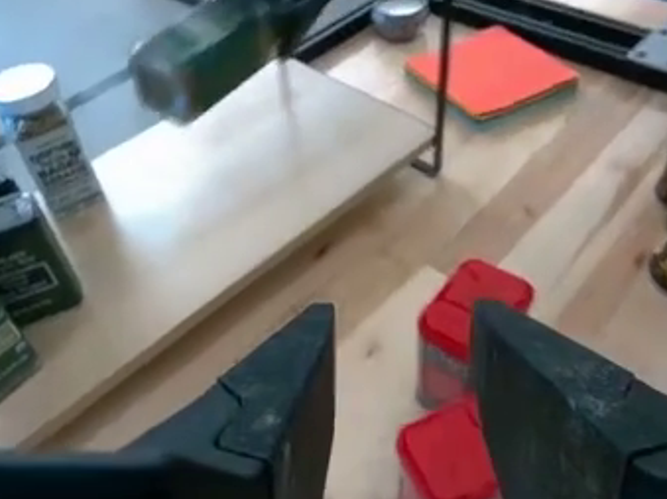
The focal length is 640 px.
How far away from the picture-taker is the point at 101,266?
0.453 m

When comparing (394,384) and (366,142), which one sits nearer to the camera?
(394,384)

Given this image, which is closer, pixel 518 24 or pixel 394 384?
pixel 394 384

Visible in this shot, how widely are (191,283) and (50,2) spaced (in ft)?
9.375

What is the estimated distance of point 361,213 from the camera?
20.96 inches

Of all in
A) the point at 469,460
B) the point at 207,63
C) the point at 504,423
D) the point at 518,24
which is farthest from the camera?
the point at 518,24

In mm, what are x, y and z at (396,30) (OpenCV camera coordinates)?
(71, -248, 708)

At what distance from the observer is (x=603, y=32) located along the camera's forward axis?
67.5 centimetres

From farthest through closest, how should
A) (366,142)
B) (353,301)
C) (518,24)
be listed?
(518,24) > (366,142) > (353,301)

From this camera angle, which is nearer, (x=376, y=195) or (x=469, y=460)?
(x=469, y=460)

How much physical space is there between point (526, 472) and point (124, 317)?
37.4 centimetres

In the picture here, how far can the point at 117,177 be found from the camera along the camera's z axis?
52.1 cm

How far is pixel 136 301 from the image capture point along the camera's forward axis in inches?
16.85

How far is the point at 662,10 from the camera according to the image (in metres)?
0.705

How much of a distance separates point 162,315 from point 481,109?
0.353 metres

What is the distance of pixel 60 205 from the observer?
1.579ft

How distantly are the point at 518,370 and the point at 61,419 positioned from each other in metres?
0.355

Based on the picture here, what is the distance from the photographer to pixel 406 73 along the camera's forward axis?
2.202ft

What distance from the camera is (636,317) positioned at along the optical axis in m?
0.442

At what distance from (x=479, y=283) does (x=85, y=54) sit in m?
2.454

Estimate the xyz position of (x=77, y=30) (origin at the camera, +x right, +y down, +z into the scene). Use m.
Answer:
(-1.061, -0.910, 2.592)

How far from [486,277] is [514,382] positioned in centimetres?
29.5

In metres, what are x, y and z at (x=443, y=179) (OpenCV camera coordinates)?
(0.096, -0.061, 0.554)
